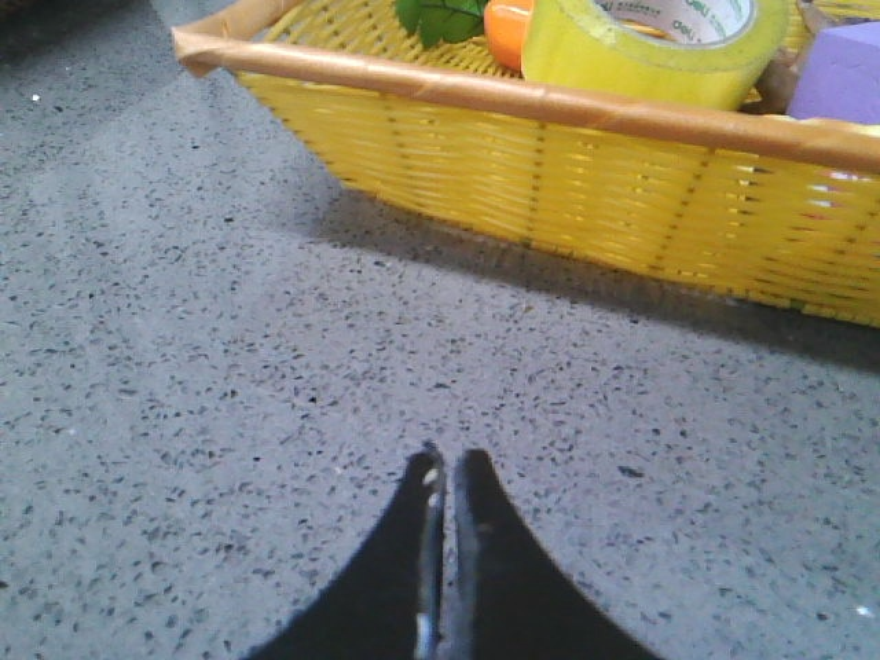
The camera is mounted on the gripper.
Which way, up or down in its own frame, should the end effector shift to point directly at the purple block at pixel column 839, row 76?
up

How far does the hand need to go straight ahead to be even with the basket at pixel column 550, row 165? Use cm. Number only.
10

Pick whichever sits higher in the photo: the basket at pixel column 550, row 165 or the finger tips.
The basket at pixel column 550, row 165

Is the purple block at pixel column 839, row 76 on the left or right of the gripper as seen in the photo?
right

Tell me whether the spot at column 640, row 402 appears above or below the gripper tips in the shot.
Above

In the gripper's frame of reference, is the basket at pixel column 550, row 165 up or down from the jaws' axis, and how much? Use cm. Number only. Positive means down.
-4

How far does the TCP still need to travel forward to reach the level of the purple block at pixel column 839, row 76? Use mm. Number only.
203

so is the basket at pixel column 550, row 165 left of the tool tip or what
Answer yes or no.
No

